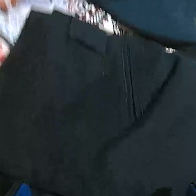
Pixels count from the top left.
the spot at pixel (31, 46) camera range: 0.193 metres
depth at the spot at pixel (26, 100): 0.162 metres
the spot at pixel (130, 18) ↔ the black pants at pixel (107, 119) distance: 0.229 metres
lens-to-black pants at pixel (107, 119) distance: 0.156 metres
sensor-to-spot at pixel (88, 99) distance: 0.170 metres
